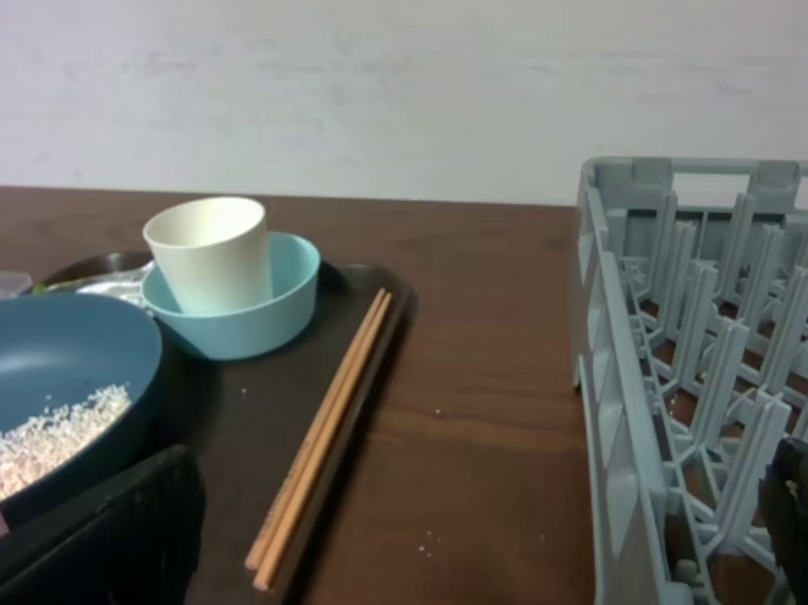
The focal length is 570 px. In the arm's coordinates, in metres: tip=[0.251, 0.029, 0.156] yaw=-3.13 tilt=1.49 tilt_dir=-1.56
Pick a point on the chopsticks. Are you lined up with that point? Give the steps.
Chopsticks: at (321, 430)
Spot straight below the gripper: below the image
Gap right in the image ≈ -0.093 m
Gap up in the image ≈ 0.177 m
Image right, in the arm's axes = (cos(yaw), sin(yaw)) = (cos(-3.13), sin(-3.13)) = (-1.000, -0.012)
Image up, in the arm's axes = (-sin(yaw), cos(yaw)) = (0.012, -1.000)
Move = gap right · image right + gap up · image up = -0.093 · (-1.000, -0.012) + 0.177 · (0.012, -1.000) = (0.095, -0.176) m
Target = tip + move = (0.251, 0.029) + (0.095, -0.176) = (0.346, -0.147) m
Length of the move = √(0.095² + (-0.176)²) = 0.200 m
Lined up (within 0.02 m)? 0.200 ≥ 0.02, so no
